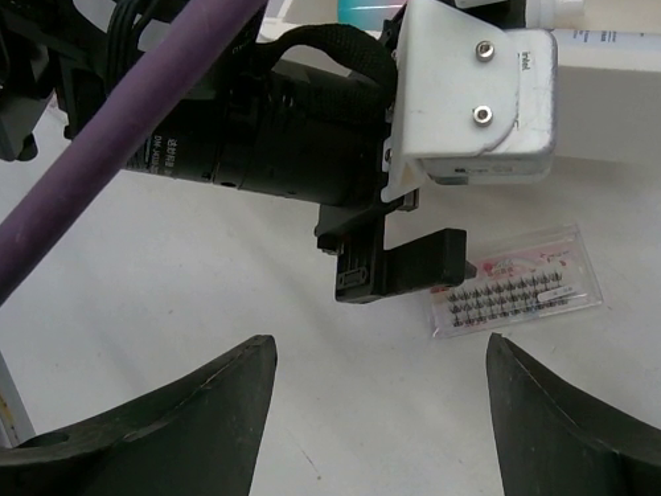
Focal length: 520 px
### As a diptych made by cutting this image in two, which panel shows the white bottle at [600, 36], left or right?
Right

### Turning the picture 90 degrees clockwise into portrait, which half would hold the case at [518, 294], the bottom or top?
Bottom

